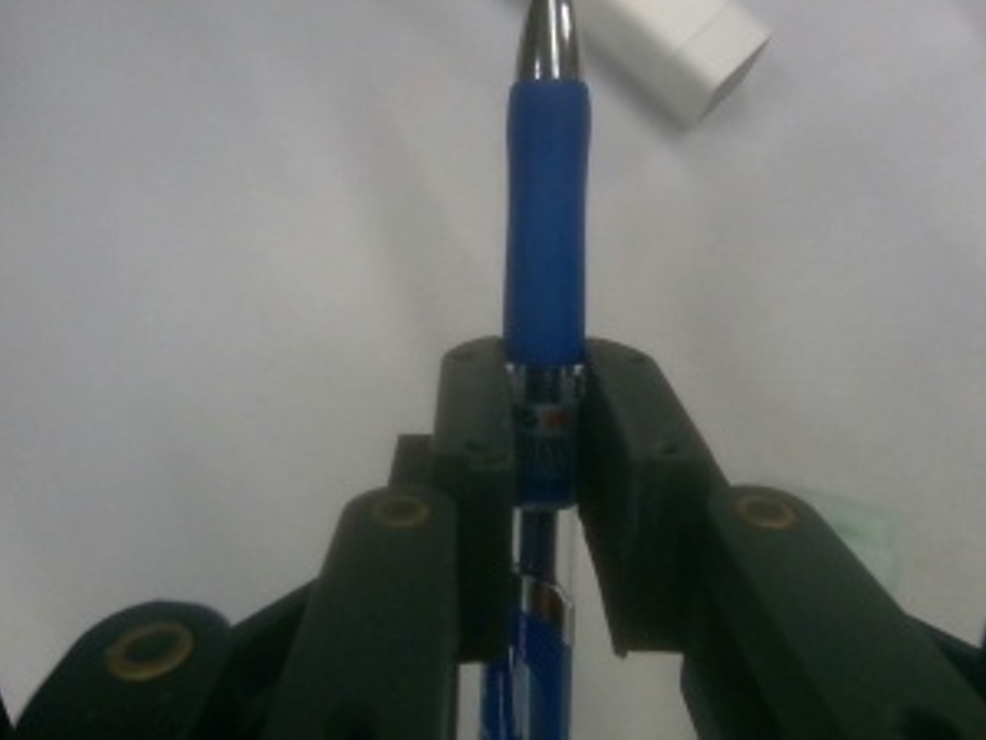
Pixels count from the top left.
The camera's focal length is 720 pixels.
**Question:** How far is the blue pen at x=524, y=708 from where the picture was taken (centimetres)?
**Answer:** 8.8 centimetres

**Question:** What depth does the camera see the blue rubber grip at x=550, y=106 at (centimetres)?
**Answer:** 8.5 centimetres

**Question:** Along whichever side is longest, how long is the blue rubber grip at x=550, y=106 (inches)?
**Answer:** 1.3 inches

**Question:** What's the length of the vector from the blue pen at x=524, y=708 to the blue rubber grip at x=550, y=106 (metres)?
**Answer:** 0.073 metres

